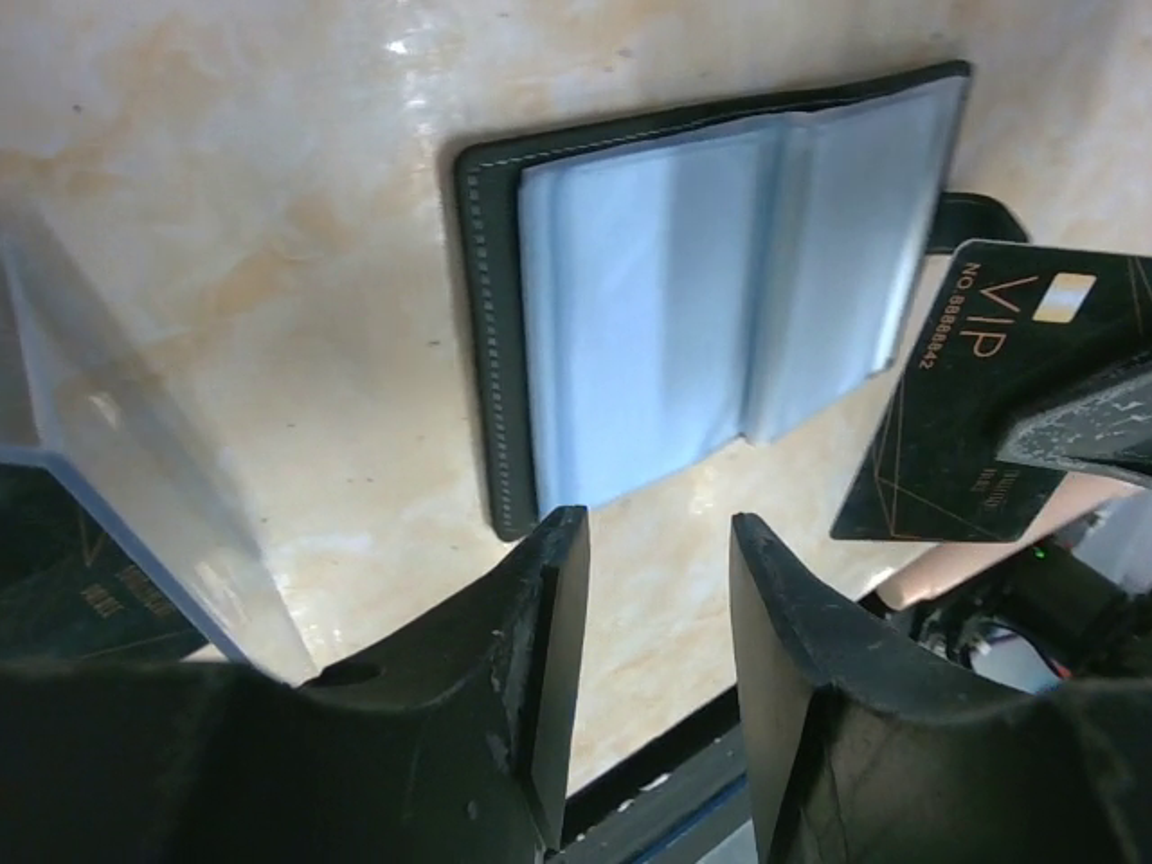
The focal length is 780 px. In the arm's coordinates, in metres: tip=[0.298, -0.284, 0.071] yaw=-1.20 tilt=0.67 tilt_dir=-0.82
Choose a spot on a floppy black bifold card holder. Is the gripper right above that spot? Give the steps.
Floppy black bifold card holder: at (495, 162)
Where the gripper would land: (527, 413)
Error right in the picture: about -0.001 m
Error up in the picture: about 0.058 m
Picture right, in the arm's axes = (cos(yaw), sin(yaw)) = (cos(-1.20), sin(-1.20)) = (0.362, -0.932)
Picture up, in the arm's axes = (-sin(yaw), cos(yaw)) = (0.932, 0.362)
Move = error right * picture right + error up * picture up = -0.001 * (0.362, -0.932) + 0.058 * (0.932, 0.362) = (0.054, 0.022) m
Target = tip + move = (0.298, -0.284) + (0.054, 0.022) = (0.352, -0.262) m
Length of the move = sqrt(0.054^2 + 0.022^2) = 0.058 m
Lined up (within 0.02 m)? 0.058 >= 0.02, so no
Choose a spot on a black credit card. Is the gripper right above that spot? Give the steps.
Black credit card: at (1046, 310)
Where the gripper would land: (527, 413)
Error right in the picture: about 0.080 m
Error up in the picture: about 0.033 m
Picture right, in the arm's axes = (cos(yaw), sin(yaw)) = (cos(-1.20), sin(-1.20)) = (0.362, -0.932)
Picture up, in the arm's axes = (-sin(yaw), cos(yaw)) = (0.932, 0.362)
Move = error right * picture right + error up * picture up = 0.080 * (0.362, -0.932) + 0.033 * (0.932, 0.362) = (0.060, -0.063) m
Target = tip + move = (0.298, -0.284) + (0.060, -0.063) = (0.358, -0.347) m
Length of the move = sqrt(0.060^2 + (-0.063)^2) = 0.087 m
Lined up (within 0.02 m)? 0.087 >= 0.02, so no
